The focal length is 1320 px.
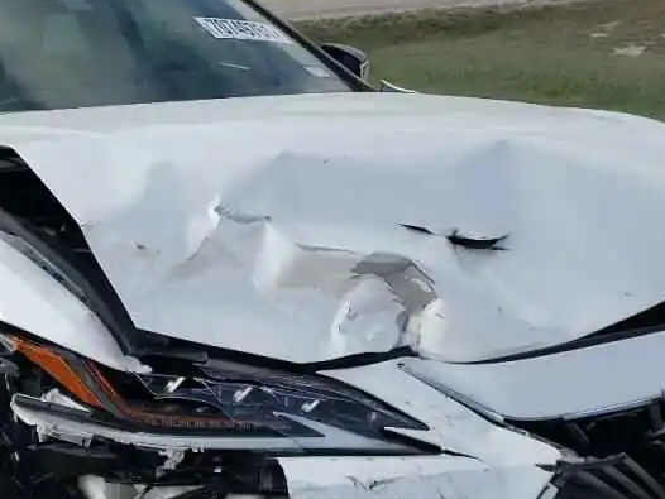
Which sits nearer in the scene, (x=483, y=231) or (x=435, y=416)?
(x=435, y=416)

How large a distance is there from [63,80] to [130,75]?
206mm

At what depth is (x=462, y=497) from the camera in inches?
82.2

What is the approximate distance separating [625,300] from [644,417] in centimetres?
24

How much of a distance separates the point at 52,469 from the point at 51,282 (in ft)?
1.14

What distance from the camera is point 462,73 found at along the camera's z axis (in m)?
14.7

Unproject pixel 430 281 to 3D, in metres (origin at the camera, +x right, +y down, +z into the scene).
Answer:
(0.17, 0.06, 2.40)

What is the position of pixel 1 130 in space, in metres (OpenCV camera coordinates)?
(-0.71, -0.26, 2.81)

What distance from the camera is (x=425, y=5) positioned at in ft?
78.4

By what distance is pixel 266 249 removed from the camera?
243 centimetres

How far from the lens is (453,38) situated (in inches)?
797

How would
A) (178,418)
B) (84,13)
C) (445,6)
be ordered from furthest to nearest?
1. (445,6)
2. (84,13)
3. (178,418)

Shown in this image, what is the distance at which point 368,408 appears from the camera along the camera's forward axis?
220 cm

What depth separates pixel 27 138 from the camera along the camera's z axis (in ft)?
8.89

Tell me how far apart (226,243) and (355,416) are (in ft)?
1.46

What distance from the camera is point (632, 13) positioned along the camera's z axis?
22767 millimetres

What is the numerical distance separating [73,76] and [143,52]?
0.29 meters

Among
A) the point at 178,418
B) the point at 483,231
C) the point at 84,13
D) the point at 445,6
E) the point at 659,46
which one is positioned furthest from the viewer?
the point at 445,6

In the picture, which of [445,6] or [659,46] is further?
[445,6]

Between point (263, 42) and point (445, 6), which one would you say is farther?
point (445, 6)

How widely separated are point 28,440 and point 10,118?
1069 mm

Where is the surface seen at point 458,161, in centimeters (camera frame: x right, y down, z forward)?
(25, -18, 273)

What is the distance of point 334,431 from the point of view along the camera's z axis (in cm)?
215
